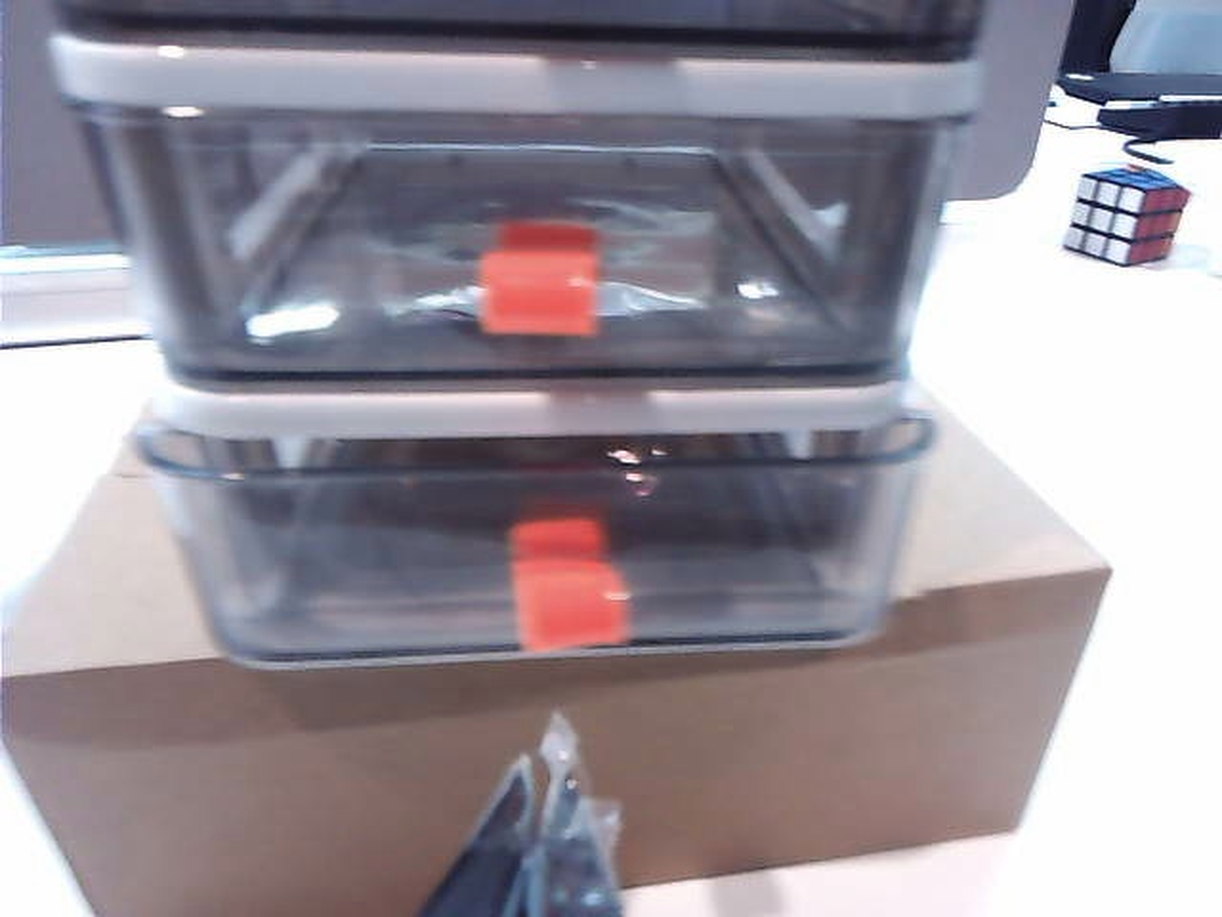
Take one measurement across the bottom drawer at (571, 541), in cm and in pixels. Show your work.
Physical span ≈ 13.4 cm
Endpoints: (183, 547), (897, 536)
Apparent span = sqrt((897 - 183)^2 + (547 - 536)^2) = 714 px
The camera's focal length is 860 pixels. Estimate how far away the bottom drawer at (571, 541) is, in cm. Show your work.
Depth = focal length * physical span / apparent span = 860 * 13.4 / 714 = 16.1 cm
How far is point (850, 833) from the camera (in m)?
0.23
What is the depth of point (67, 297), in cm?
56.5
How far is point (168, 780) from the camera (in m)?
0.18
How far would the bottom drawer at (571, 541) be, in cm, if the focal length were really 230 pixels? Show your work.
Depth = focal length * physical span / apparent span = 230 * 13.4 / 714 = 4.3 cm
